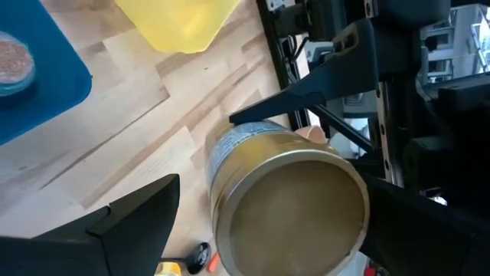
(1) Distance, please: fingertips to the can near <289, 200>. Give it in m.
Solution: 0.018
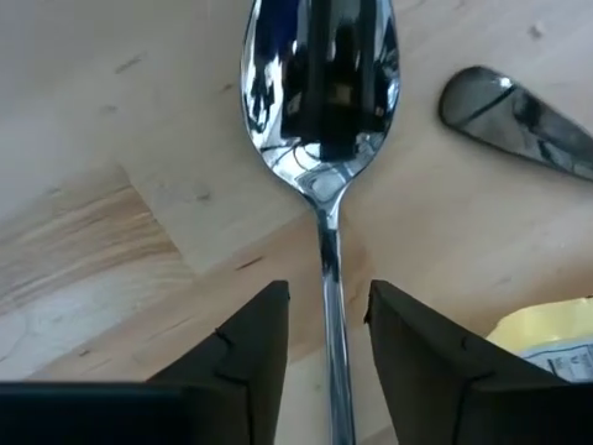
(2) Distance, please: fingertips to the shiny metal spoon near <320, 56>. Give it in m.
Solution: 0.062
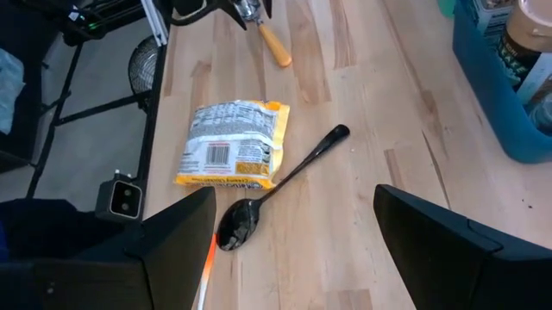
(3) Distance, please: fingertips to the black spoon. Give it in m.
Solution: 0.221
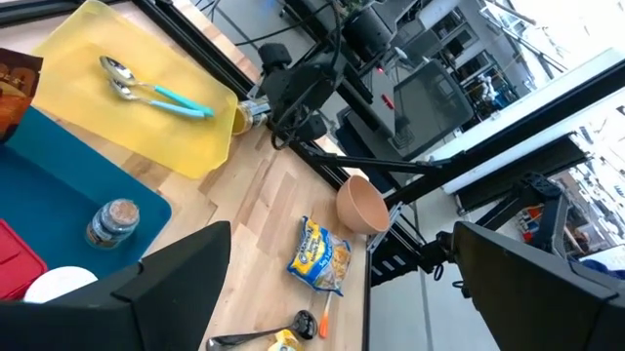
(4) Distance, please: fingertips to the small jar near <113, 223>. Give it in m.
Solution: 0.311
